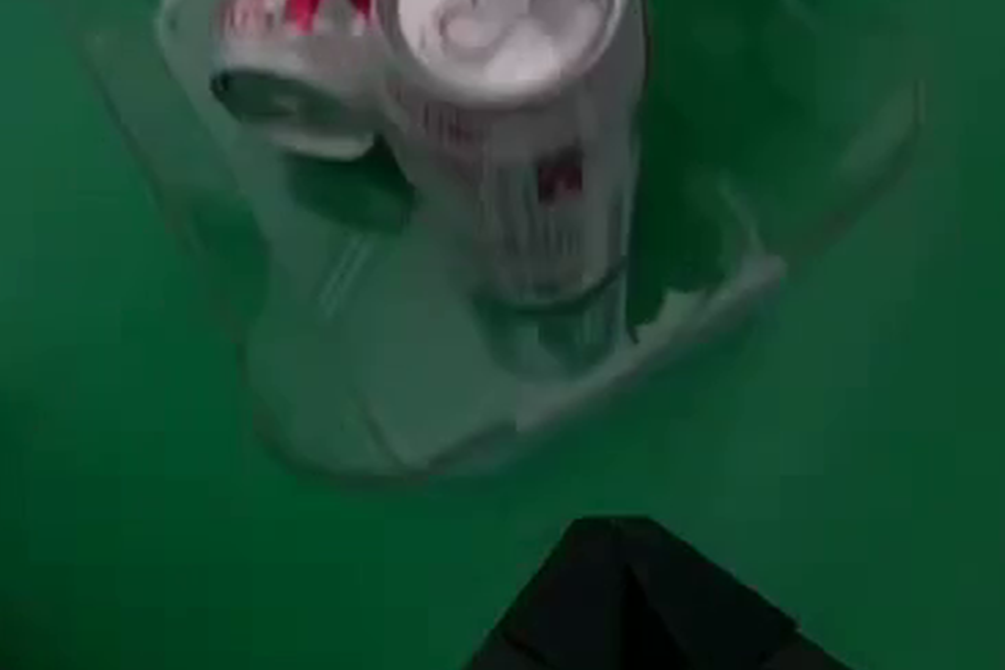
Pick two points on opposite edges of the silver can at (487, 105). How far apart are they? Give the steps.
Actual span ≈ 6.3 cm
Opposite edges: (383, 105), (635, 105)
Span in the image = 635 - 383 = 252 px
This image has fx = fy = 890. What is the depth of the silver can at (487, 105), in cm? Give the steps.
Distance from the camera = focal length · actual span / span in the image = 890 · 6.3 / 252 = 22.2 cm
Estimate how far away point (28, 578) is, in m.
0.302
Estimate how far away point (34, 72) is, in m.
0.340
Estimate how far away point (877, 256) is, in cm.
30.7
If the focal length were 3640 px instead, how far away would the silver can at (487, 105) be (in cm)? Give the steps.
Distance from the camera = focal length · actual span / span in the image = 3640 · 6.3 / 252 = 91.0 cm
